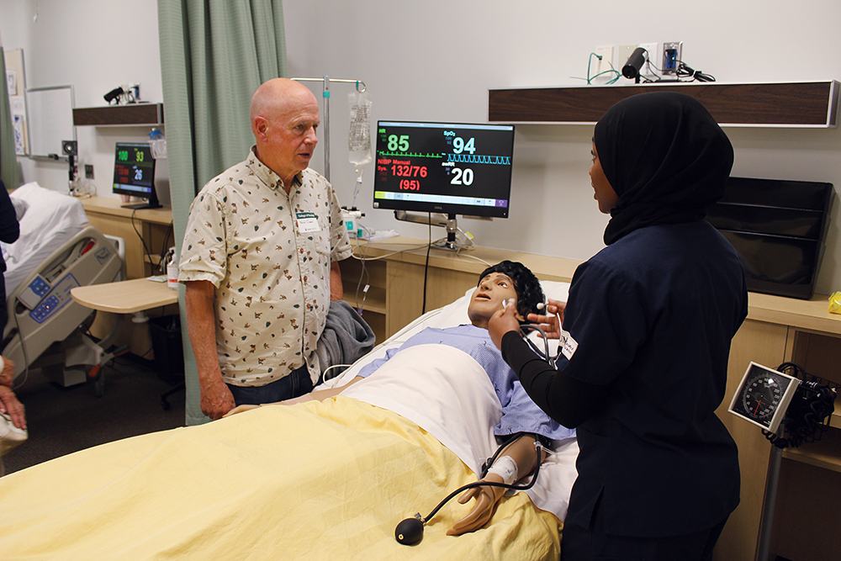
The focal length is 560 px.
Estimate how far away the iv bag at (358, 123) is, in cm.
280.9
